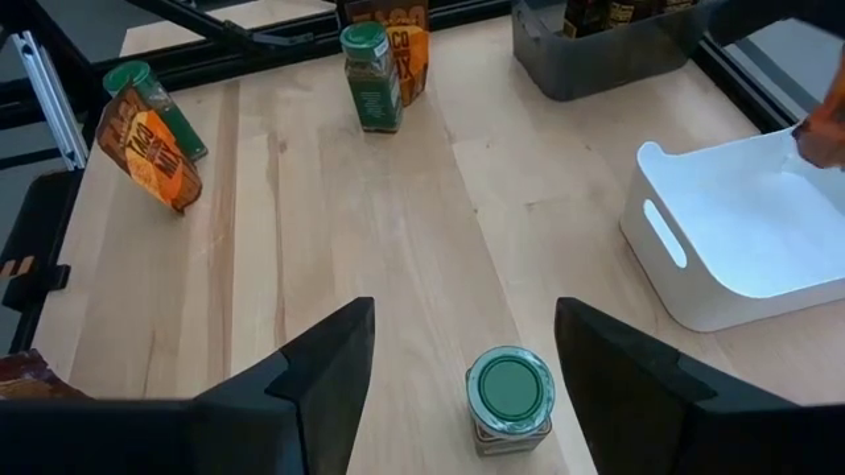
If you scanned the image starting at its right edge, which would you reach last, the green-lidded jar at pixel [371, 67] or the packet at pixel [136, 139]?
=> the packet
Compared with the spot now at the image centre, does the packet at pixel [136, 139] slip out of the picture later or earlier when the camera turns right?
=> earlier
